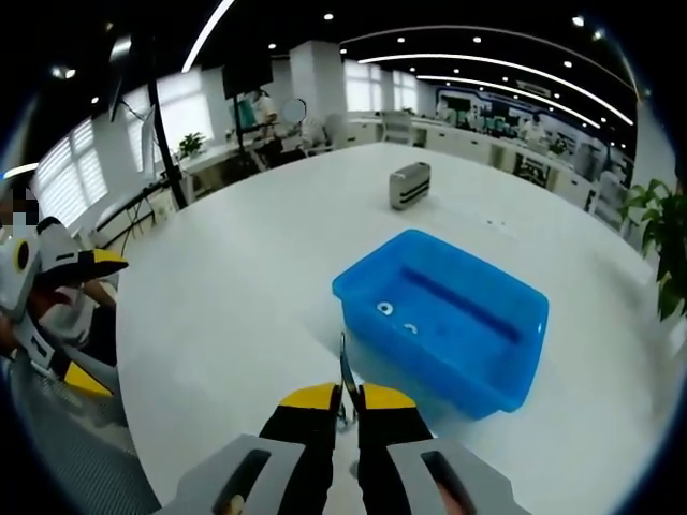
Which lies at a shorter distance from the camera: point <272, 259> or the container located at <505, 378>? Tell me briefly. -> The container located at <505, 378>.
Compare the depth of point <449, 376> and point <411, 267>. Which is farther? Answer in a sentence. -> Point <411, 267>, it's more distant.
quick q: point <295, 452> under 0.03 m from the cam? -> nope
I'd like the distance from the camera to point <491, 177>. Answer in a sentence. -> It's about 0.578 m away.
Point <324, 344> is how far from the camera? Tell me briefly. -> Close to 0.197 m.
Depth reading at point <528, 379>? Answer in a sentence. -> That's 0.101 m.
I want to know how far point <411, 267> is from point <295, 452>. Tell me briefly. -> Somewhere around 0.227 m.
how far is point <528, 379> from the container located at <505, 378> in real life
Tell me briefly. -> Roughly 0.058 m.
